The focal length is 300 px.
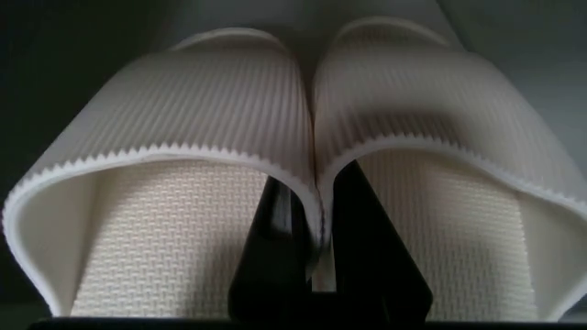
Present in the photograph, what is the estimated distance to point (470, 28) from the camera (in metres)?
0.274

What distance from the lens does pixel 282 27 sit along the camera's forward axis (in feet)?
0.842

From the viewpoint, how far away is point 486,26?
0.266 m

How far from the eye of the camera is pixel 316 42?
0.265 meters

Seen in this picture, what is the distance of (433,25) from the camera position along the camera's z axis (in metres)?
0.274
